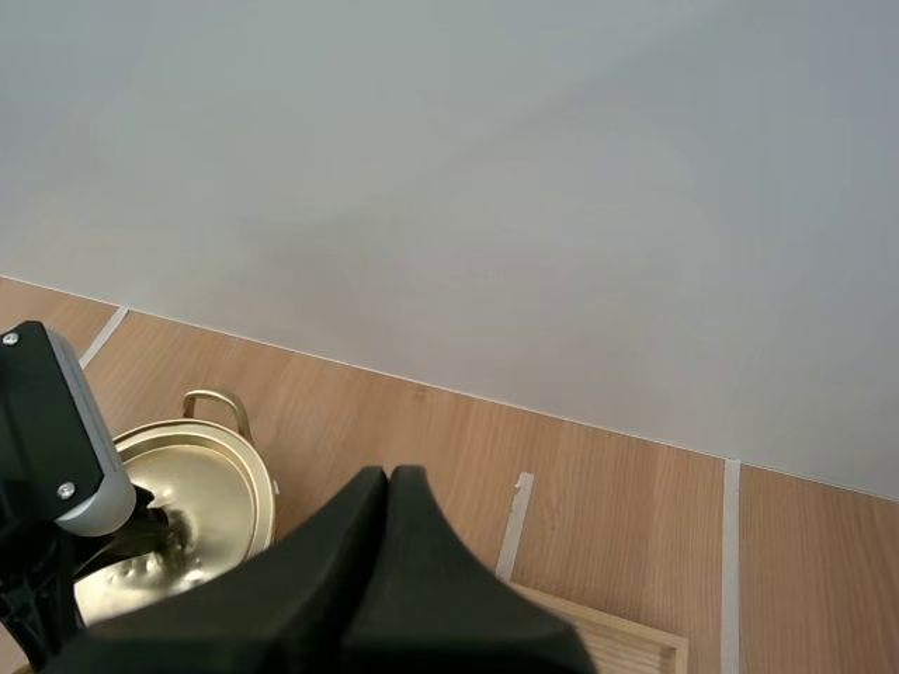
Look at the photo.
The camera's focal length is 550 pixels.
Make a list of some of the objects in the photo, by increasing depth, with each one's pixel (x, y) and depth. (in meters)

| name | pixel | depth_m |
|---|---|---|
| wooden tray | [615, 645] | 0.374 |
| gold metal pot | [214, 489] | 0.391 |

